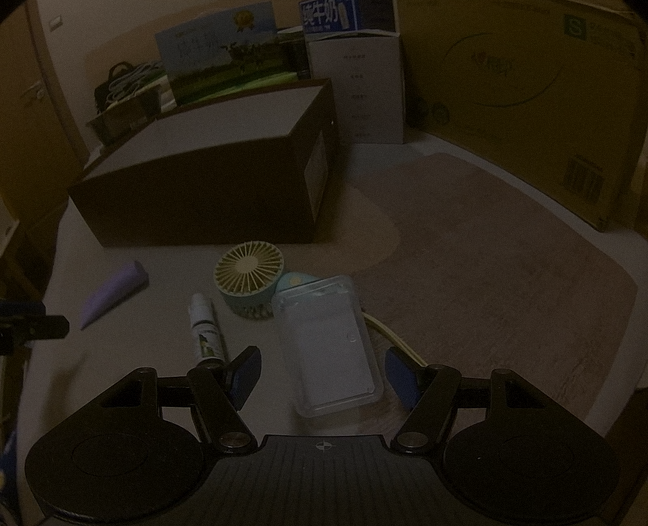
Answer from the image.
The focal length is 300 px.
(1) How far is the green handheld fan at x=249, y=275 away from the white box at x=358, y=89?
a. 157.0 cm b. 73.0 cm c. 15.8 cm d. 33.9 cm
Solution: d
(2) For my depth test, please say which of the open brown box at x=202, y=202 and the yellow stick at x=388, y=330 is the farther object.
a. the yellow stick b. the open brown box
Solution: b
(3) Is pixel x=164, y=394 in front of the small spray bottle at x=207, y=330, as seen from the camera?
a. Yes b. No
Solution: a
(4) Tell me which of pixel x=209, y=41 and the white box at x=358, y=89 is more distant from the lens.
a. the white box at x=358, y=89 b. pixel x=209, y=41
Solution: b
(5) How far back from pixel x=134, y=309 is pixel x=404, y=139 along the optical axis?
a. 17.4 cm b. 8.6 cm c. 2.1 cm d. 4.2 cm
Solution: a
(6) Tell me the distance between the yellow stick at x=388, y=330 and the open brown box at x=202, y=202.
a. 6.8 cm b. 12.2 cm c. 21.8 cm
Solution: c
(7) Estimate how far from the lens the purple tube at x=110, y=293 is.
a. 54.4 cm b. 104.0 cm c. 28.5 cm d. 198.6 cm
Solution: c
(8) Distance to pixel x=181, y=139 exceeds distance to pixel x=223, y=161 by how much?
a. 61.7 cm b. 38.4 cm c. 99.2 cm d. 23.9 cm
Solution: d
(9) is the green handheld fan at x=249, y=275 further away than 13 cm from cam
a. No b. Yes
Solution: b
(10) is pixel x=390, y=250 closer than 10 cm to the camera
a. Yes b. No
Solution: b
